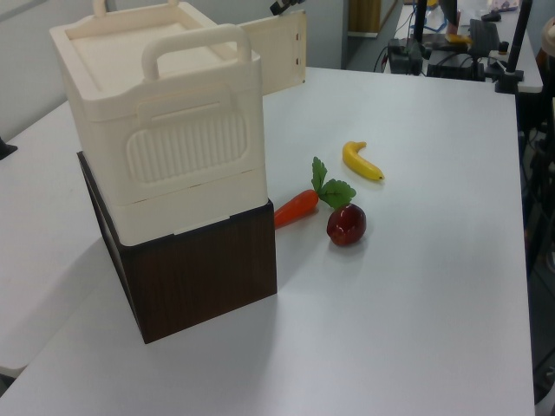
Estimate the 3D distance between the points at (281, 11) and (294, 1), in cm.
3.4
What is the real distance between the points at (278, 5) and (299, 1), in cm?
4.5
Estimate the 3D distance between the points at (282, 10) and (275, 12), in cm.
1.4
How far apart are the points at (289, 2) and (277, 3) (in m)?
0.03
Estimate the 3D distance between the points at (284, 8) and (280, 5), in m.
0.009
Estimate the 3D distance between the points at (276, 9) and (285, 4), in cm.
2.1
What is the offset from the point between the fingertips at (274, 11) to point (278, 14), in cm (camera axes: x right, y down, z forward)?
0.9, 0.7, -0.4
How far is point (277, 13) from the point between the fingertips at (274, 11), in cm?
1.3
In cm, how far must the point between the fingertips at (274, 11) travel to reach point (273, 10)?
1.3
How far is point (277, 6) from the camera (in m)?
1.06
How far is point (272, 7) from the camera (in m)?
1.07
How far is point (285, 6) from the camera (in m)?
1.06
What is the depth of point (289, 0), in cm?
103.4
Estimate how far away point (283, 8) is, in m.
1.06
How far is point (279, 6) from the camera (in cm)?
106.0
